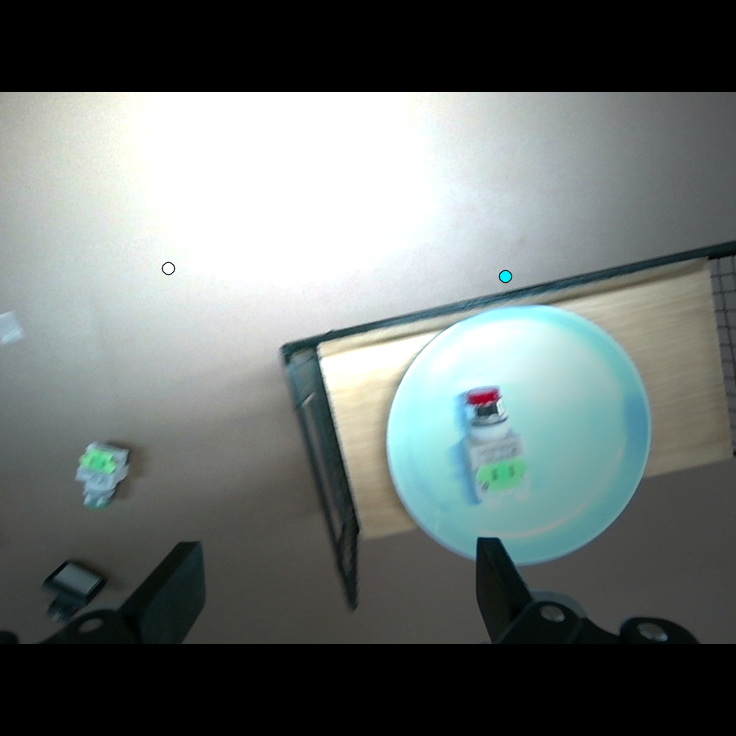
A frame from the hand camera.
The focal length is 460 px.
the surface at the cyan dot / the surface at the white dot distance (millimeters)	352
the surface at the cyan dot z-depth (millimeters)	484
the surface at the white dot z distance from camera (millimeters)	481
